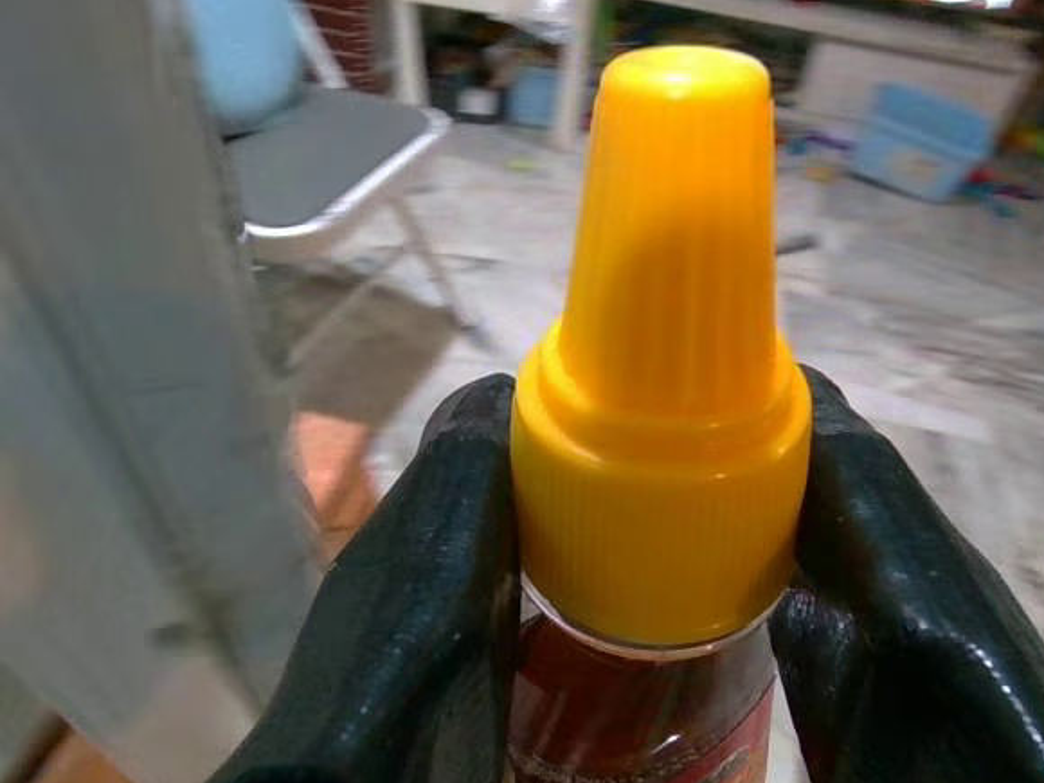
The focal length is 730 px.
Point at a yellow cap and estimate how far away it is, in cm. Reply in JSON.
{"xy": [661, 413], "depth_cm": 6.0}
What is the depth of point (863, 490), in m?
0.069
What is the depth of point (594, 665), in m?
0.075
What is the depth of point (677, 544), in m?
0.065
